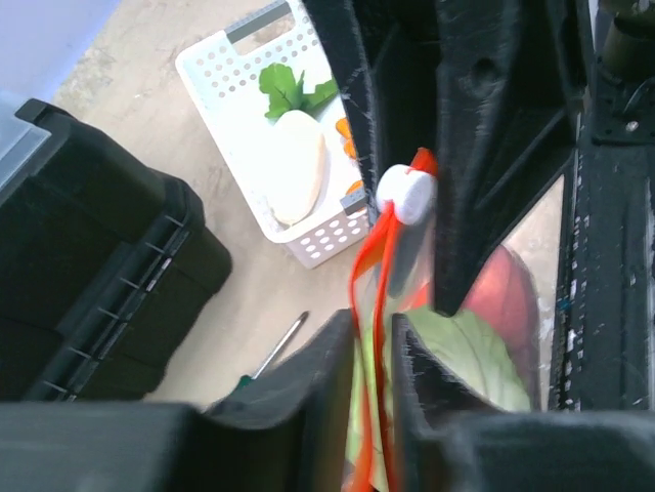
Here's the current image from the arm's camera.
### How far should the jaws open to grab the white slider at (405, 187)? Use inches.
0.7 inches

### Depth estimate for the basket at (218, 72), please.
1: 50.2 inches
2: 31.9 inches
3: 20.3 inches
3

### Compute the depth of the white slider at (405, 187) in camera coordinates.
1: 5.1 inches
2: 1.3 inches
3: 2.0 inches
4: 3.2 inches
1

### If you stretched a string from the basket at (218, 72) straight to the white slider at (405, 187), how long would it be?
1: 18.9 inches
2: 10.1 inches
1

